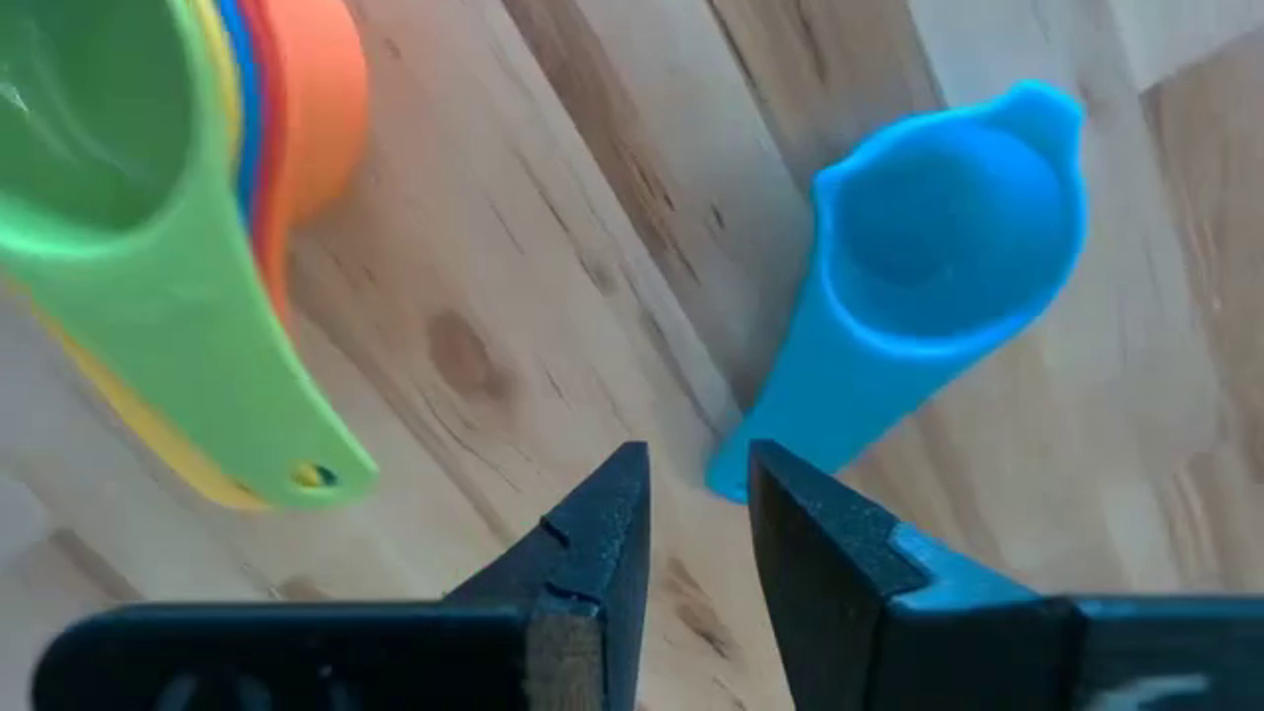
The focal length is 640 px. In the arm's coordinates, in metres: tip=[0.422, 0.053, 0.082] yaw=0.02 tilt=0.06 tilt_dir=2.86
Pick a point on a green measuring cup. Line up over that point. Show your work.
Green measuring cup: pixel (125, 245)
Spot straight below the gripper: (697, 322)
Gap right in the picture ≈ -0.106 m
Gap up in the picture ≈ 0.035 m
Picture right, in the arm's axes = (cos(yaw), sin(yaw)) = (cos(0.02), sin(0.02)) = (1.000, 0.020)
Picture up, in the arm's axes = (-sin(yaw), cos(yaw)) = (-0.020, 1.000)
Move = gap right * picture right + gap up * picture up = -0.106 * (1.000, 0.020) + 0.035 * (-0.020, 1.000) = (-0.107, 0.033) m
New position = tip + move = (0.422, 0.053) + (-0.107, 0.033) = (0.315, 0.086) m
Distance to move = sqrt((-0.107)^2 + 0.033^2) = 0.112 m
Lined up before the move (within 0.02 m)? 0.112 >= 0.02, so no
